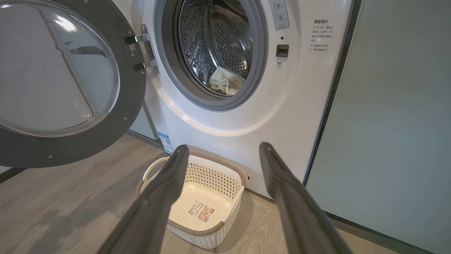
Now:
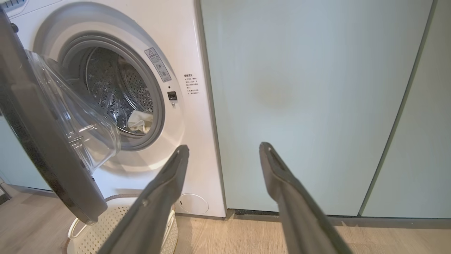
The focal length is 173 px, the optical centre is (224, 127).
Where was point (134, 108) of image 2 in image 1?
[215, 65]
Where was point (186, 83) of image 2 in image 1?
[313, 33]
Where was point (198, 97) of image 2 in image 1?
[323, 57]
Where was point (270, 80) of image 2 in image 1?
out of view
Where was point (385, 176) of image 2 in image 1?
out of view
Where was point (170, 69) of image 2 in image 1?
[293, 11]
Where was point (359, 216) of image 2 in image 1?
out of view
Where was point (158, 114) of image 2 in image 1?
[255, 73]
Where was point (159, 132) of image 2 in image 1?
[249, 95]
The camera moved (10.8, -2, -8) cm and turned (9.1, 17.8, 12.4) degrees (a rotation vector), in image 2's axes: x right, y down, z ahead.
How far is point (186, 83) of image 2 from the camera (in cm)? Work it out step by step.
In image 1: (313, 33)
Lens distortion: small
Corrected for the turn = (313, 33) rotated by (-9.1, -17.8, -12.4) degrees = (234, 63)
Shift in x = 234 - 186 = 48 px
Pixels from centre = 234 - 224 = 10 px
Depth = (focal length × move right - pixels from centre × move ahead) / shift = (173 × 10.8 - 10 × (-8)) / 48 = (1868.4 - (-80)) / 48 = 1948.4 / 48 = 40.6 cm
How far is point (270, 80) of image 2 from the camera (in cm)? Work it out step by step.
In image 1: out of view, so can't triangulate
Estimated depth ≈ 37.1 cm
